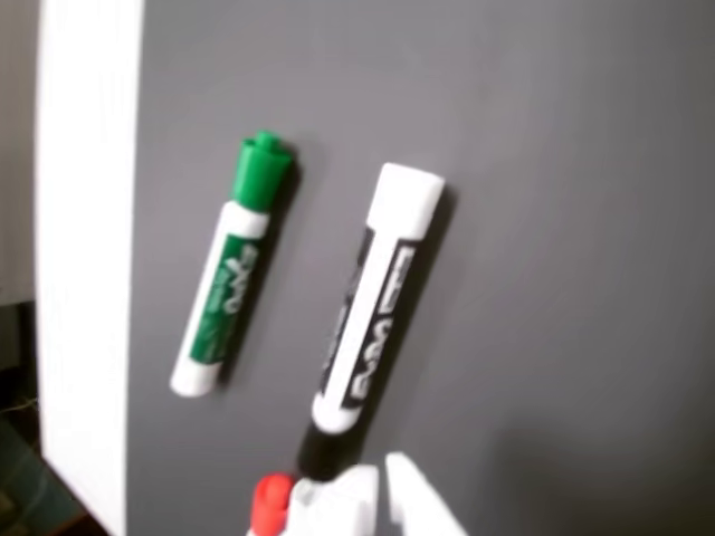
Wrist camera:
Side to side, the width of the green marker is about 0.7 in.
